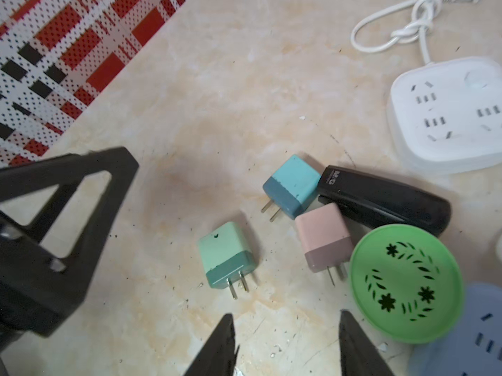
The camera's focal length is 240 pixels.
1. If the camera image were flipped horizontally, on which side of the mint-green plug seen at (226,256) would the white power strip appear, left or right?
left
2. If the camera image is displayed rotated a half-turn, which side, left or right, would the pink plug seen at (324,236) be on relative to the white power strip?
right
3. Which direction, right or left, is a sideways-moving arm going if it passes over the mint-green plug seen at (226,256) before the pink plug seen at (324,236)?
right
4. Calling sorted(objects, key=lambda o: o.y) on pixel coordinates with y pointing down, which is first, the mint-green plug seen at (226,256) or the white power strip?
the white power strip
